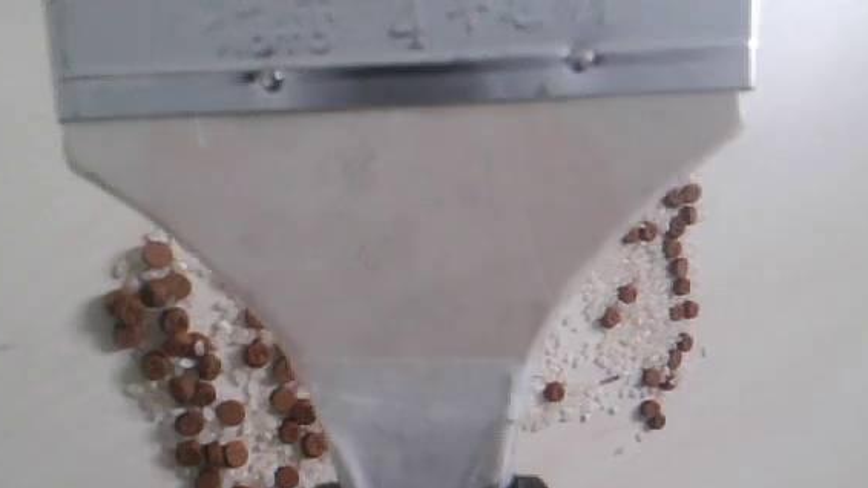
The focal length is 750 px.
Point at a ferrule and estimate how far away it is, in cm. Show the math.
Position in the image: (390, 75)
Edges: (52, 61), (752, 61)
Size in the image = 752 − 52 = 700 px
Real size ≈ 9.2 cm
Distance from the camera = focal length × real size / size in the image = 750 × 9.2 / 700 = 9.9 cm
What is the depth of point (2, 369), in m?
0.193
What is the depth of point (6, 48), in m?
0.180
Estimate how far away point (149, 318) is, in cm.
20.6
